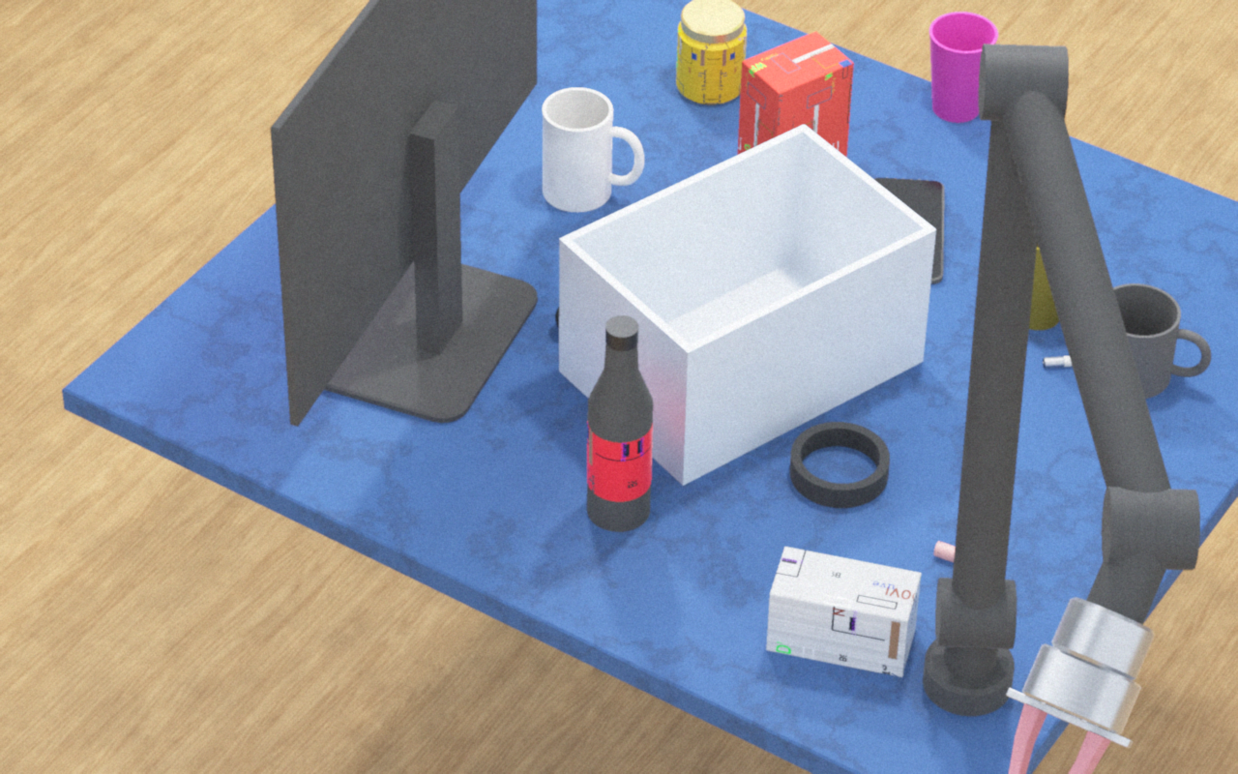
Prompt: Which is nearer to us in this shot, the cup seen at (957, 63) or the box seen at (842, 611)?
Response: the box

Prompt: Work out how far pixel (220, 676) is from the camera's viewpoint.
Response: 3.96m

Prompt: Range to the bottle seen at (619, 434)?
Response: 3.18m

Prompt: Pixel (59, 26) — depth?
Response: 4.86m

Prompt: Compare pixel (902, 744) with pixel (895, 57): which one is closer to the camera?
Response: pixel (902, 744)

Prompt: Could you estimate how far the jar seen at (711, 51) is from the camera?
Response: 3.69m

